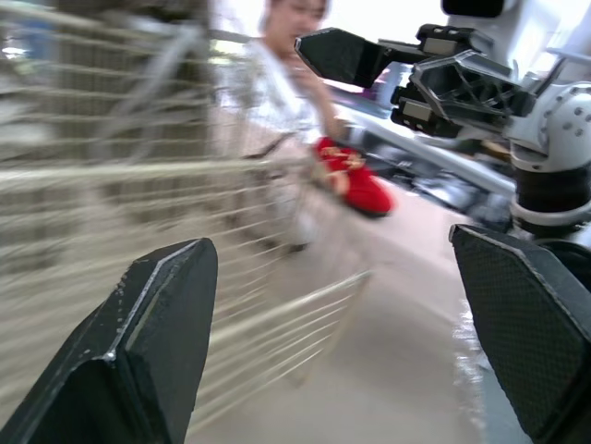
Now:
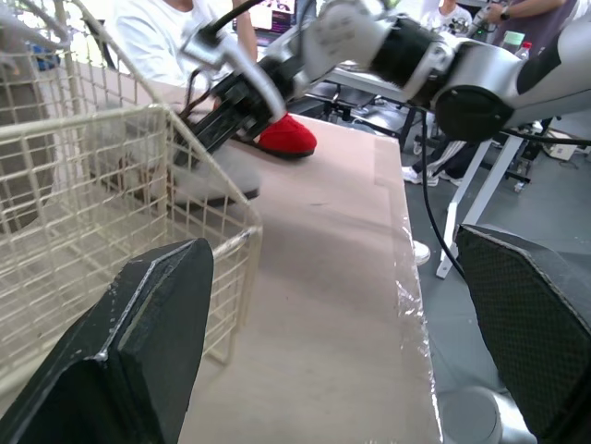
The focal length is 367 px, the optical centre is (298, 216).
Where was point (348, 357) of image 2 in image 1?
[406, 407]
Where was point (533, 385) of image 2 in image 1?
on the gripper
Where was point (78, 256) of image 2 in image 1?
hidden
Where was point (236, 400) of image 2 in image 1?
[308, 417]
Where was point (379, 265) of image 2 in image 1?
[441, 332]
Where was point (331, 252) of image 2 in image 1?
[398, 309]
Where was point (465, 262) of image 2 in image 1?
on the gripper
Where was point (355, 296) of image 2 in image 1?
[416, 354]
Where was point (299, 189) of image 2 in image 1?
[373, 245]
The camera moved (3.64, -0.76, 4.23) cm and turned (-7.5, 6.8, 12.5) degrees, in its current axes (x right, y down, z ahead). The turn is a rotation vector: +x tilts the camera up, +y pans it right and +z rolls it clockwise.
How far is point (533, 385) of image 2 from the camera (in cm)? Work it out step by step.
In image 1: it moves with the camera, so can't triangulate
Depth ≈ 6.8 cm
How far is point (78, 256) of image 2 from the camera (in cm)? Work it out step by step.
In image 1: hidden, so can't triangulate
Depth ≈ 26.5 cm
